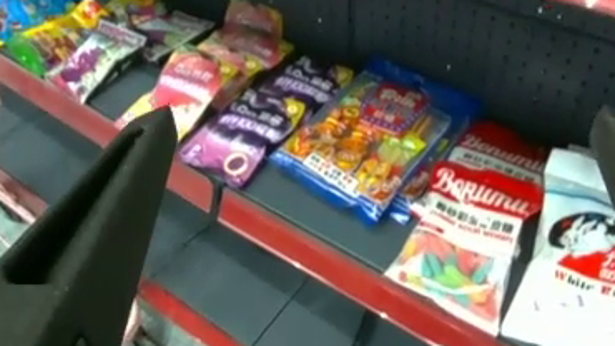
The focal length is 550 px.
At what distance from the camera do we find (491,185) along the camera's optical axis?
0.61 metres

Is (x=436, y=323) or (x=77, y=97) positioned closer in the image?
(x=436, y=323)

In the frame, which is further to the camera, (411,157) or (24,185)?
(24,185)

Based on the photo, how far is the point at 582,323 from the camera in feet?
1.73

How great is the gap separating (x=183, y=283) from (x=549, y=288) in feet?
2.40

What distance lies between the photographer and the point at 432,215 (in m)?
0.61

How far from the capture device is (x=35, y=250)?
0.09m

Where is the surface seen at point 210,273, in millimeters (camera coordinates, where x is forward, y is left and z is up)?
(1099, 185, -196)

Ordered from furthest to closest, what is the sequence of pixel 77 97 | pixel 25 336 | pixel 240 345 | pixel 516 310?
pixel 240 345
pixel 77 97
pixel 516 310
pixel 25 336

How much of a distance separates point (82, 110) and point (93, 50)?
10.7 centimetres

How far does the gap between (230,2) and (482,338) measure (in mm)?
667

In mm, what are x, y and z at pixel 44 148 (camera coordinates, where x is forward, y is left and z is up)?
(1358, 626, 59)

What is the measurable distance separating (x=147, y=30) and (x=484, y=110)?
573 millimetres

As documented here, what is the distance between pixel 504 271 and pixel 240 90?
17.68 inches

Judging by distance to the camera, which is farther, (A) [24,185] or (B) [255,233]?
(A) [24,185]

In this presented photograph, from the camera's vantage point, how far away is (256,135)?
2.397 feet

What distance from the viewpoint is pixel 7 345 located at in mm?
73

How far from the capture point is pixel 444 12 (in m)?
0.68

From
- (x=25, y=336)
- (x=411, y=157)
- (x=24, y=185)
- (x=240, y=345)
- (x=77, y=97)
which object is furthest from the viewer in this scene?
(x=24, y=185)

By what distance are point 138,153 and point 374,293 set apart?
1.724 feet

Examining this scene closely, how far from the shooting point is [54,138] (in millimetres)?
1374

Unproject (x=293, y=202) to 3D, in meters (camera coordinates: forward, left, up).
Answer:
(0.671, 0.014, -0.035)

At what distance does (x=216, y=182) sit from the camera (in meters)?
0.70
